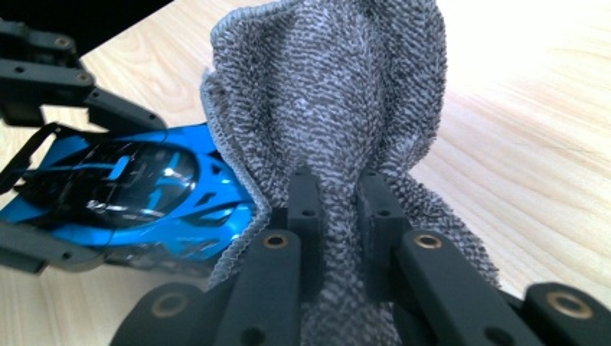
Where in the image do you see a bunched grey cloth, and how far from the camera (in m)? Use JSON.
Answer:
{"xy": [339, 94], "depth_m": 0.099}

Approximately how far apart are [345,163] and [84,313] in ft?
0.730

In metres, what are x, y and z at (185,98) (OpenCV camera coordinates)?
(-0.121, -0.075, 0.317)

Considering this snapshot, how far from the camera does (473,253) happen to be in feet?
0.305

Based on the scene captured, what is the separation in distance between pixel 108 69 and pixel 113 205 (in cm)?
33.6

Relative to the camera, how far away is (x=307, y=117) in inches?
3.95

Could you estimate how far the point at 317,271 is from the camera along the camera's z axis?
0.075 meters

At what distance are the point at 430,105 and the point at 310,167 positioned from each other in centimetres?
4.5

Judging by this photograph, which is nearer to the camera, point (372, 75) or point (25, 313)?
point (372, 75)

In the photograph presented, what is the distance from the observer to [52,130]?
171mm

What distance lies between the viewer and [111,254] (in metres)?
0.124

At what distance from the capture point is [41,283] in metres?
0.233

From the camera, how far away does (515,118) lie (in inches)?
8.49

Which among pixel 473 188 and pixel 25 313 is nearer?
pixel 473 188

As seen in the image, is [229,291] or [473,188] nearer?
[229,291]

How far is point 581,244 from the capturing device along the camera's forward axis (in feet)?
0.542

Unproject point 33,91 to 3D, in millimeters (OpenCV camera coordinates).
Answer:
(-132, -39, 151)

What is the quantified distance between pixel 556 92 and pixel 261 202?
236 mm
